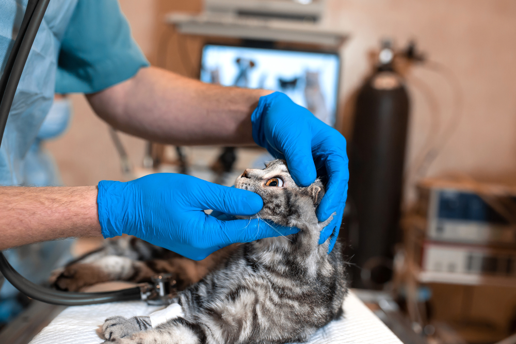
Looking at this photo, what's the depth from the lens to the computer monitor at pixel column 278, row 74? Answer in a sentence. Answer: It's 1206 millimeters away.
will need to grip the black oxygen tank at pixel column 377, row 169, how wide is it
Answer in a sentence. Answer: It measures about 145 millimeters.
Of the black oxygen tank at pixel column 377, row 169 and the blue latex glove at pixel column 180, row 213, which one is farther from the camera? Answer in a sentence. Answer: It's the black oxygen tank.
